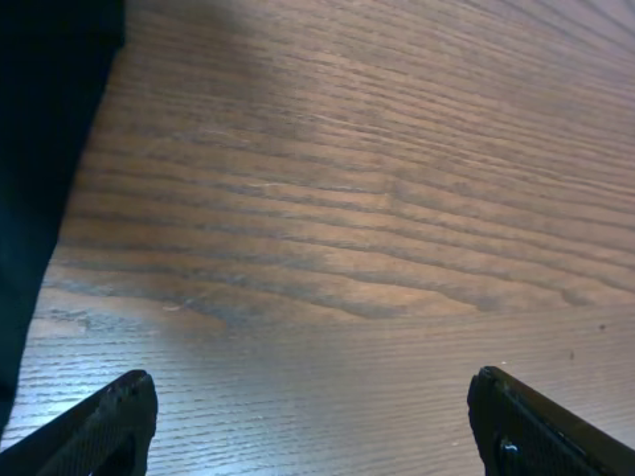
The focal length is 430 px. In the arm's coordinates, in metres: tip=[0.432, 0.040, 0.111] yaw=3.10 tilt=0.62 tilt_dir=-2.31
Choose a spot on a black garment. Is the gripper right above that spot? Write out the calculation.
Black garment: at (0, 64)
Spot straight below the gripper: (205, 309)
Gap right in the image ≈ -0.082 m
Gap up in the image ≈ 0.101 m
Image right, in the arm's axes = (cos(yaw), sin(yaw)) = (cos(3.10), sin(3.10)) = (-0.999, 0.042)
Image up, in the arm's axes = (-sin(yaw), cos(yaw)) = (-0.042, -0.999)
Move = gap right * image right + gap up * image up = -0.082 * (-0.999, 0.042) + 0.101 * (-0.042, -0.999) = (0.078, -0.104) m
Target = tip + move = (0.432, 0.040) + (0.078, -0.104) = (0.510, -0.064) m
Length of the move = sqrt(0.078^2 + (-0.104)^2) = 0.130 m
Lined up (within 0.02 m)? 0.130 >= 0.02, so no
